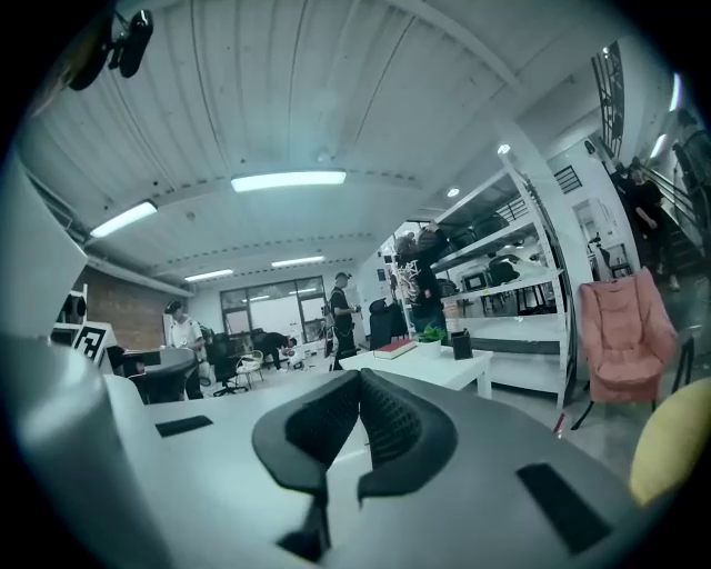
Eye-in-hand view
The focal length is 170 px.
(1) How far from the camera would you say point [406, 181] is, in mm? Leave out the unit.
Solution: 2474
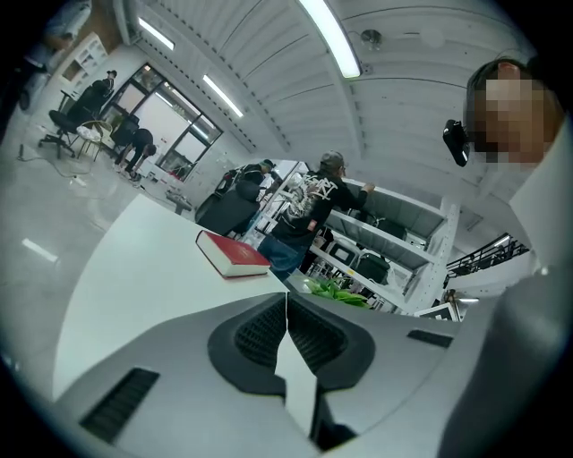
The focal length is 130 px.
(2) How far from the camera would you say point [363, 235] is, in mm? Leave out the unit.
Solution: 1429
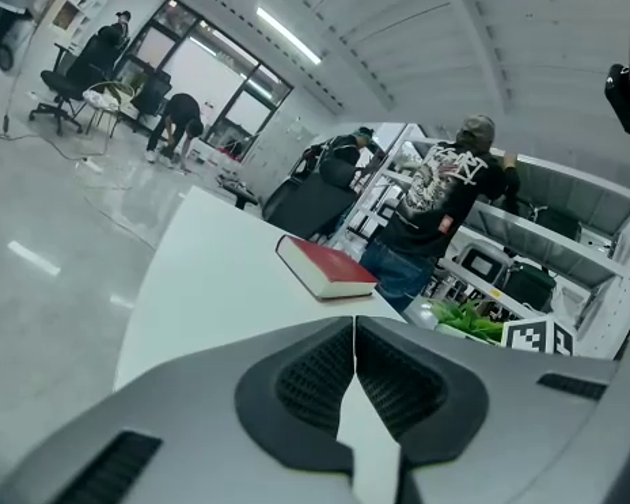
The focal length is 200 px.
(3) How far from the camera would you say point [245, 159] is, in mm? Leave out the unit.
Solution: 4313
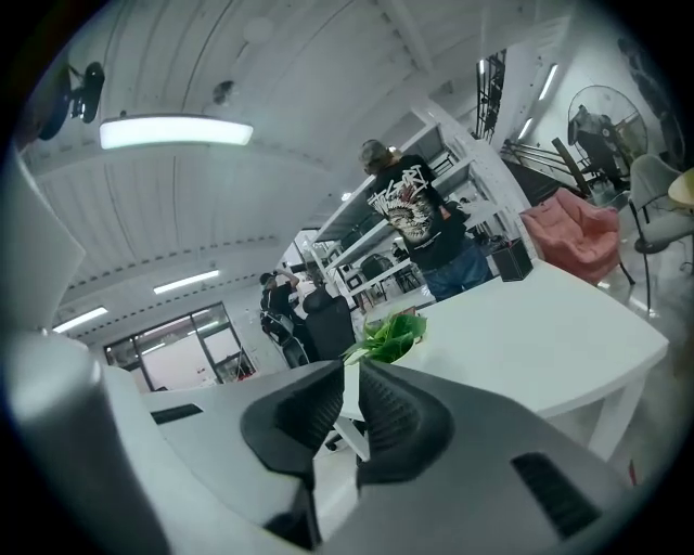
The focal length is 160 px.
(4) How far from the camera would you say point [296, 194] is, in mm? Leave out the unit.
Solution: 2718
